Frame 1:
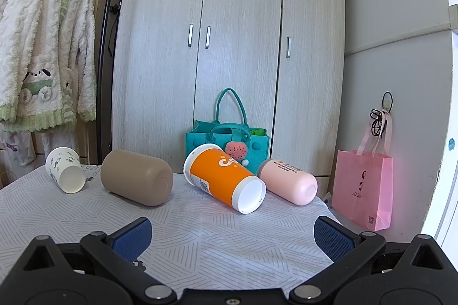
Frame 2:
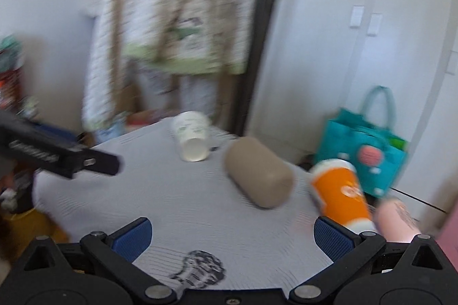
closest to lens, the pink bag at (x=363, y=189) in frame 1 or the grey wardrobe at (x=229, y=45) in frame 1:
the pink bag
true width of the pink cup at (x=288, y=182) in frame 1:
59 mm
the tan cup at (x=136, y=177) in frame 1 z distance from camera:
357 mm
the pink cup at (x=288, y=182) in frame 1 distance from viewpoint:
428 mm
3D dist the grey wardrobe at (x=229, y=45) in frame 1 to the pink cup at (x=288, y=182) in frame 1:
781 mm
